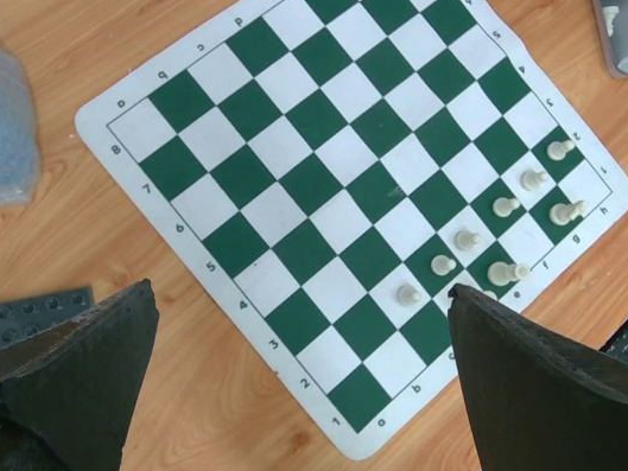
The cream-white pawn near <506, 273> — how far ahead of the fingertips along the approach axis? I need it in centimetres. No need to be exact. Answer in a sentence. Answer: The forward distance from the fingertips along the approach axis to the cream-white pawn near <506, 273> is 15 cm.
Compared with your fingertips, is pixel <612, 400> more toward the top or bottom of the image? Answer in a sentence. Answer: Pixel <612, 400> is nearer the bottom of the image than the fingertips.
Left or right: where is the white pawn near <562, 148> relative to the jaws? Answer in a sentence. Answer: With the gripper as reference, the white pawn near <562, 148> sits to the right.
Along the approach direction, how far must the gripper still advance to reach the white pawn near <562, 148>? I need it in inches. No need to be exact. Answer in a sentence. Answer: Only counting the approach direction, the white pawn near <562, 148> is forward of the fingertip plane by 10 in.
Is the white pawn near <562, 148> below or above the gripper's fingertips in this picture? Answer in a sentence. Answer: The white pawn near <562, 148> appears above the gripper's fingertips in the picture.
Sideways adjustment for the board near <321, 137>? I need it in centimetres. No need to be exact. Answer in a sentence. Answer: The sideways correction needed to align the end effector with the board near <321, 137> is 1 cm right.
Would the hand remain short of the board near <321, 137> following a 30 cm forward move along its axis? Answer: No.
